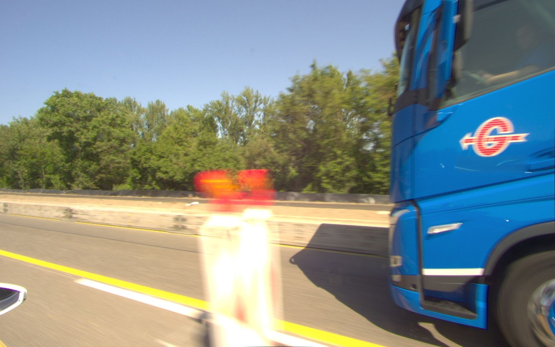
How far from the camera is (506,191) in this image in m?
2.16

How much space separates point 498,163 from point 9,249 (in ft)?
29.0

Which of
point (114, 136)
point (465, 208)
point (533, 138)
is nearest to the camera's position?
point (533, 138)

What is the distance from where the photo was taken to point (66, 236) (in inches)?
308

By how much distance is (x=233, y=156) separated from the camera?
2246 centimetres

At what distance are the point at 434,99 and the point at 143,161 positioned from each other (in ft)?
78.5

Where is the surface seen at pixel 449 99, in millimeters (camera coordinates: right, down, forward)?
(1488, -663, 2454)

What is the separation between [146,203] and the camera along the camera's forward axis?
663 inches

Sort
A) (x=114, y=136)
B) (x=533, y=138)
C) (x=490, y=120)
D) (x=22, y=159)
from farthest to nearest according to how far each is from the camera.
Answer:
1. (x=22, y=159)
2. (x=114, y=136)
3. (x=490, y=120)
4. (x=533, y=138)

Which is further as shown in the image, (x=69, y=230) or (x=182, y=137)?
(x=182, y=137)

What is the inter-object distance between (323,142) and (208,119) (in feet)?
152

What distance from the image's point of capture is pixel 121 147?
113ft

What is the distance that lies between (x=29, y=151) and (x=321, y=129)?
3629cm

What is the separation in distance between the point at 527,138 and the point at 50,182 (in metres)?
49.0

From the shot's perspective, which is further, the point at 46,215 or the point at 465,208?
the point at 46,215

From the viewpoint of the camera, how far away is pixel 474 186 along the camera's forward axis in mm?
2270

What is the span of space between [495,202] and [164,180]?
25.6 m

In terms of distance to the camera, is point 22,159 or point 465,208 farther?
point 22,159

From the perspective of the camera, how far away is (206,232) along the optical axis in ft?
24.9

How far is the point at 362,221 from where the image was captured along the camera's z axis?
9.68 metres

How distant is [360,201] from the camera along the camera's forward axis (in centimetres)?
1498

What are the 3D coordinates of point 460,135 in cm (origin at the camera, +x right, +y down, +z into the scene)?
(150, -34, 232)

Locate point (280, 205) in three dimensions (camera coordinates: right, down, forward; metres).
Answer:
(0.12, 1.22, 13.49)
